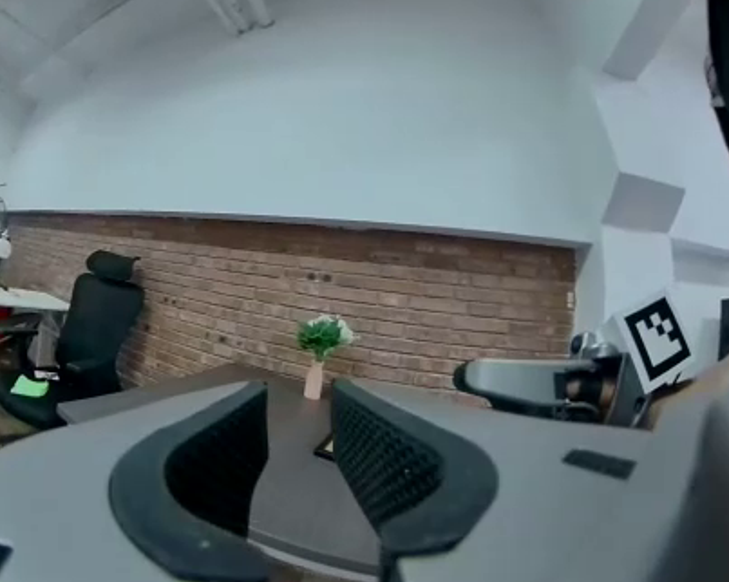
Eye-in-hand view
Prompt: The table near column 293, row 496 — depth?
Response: 16.0 inches

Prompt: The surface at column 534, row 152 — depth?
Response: 39.8 inches

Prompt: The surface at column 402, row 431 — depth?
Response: 3.3 inches

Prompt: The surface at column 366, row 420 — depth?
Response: 4.0 inches

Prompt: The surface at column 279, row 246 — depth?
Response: 47.4 inches

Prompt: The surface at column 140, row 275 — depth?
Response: 49.4 inches

